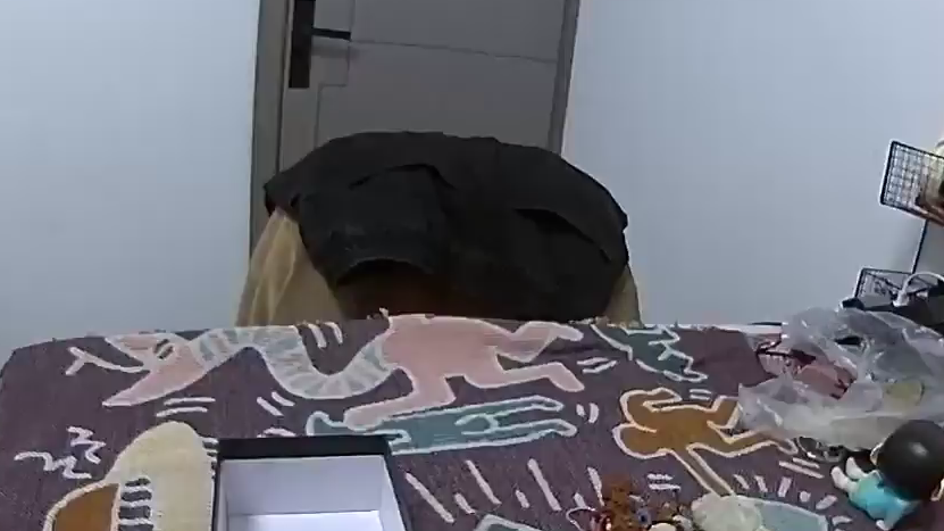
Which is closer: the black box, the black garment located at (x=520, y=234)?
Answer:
The black box is in front.
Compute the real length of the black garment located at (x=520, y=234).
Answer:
It's about 49.1 centimetres long.
